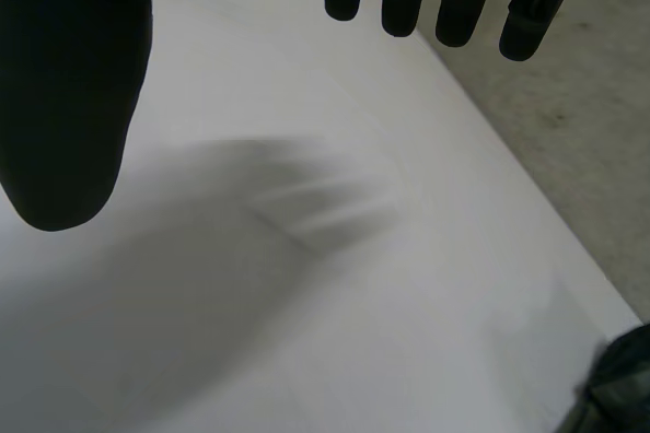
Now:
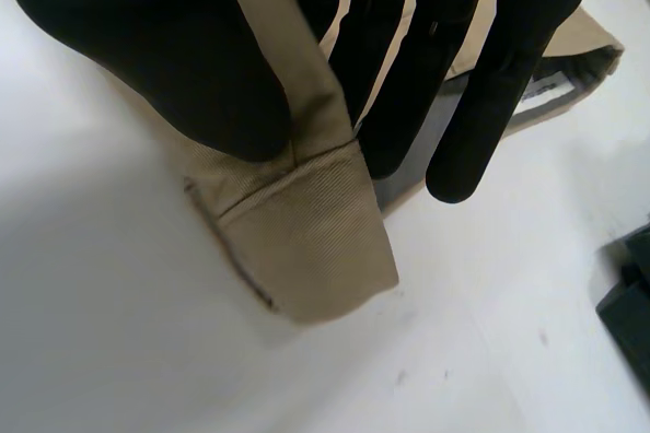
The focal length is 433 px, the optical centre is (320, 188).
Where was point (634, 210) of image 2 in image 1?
[559, 393]
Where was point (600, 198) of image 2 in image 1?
[526, 385]
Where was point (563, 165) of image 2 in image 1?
[485, 354]
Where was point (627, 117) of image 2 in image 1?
[530, 281]
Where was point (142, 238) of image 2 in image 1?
out of view
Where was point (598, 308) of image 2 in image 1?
out of view
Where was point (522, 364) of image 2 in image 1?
out of view
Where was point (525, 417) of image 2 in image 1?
out of view
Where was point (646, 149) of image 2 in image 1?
[552, 313]
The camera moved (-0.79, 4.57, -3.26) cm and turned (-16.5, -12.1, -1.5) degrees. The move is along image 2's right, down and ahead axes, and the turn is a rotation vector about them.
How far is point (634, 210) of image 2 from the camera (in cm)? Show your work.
Same point in image 1: (559, 393)
Lens distortion: small
With the camera's turn undone = (559, 393) rotated by (16.5, 12.1, 1.5) degrees = (659, 281)
Parallax in y = 281 - 210 = 71 px
Pixels from centre = 281 - 188 = 93 px
Depth = (focal length * move down - pixels from centre * move ahead) / parallax = (433 * 4.57 - 93 * (-3.26)) / 71 = (1978.81 - (-303.18)) / 71 = 2281.99 / 71 = 32.1 cm
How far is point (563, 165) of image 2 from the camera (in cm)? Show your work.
Same point in image 1: (485, 354)
Lens distortion: small
With the camera's turn undone = (485, 354) rotated by (16.5, 12.1, 1.5) degrees = (581, 237)
Parallax in y = 237 - 165 = 72 px
Pixels from centre = 237 - 188 = 49 px
Depth = (focal length * move down - pixels from centre * move ahead) / parallax = (433 * 4.57 - 49 * (-3.26)) / 72 = (1978.81 - (-159.74)) / 72 = 2138.55 / 72 = 29.7 cm
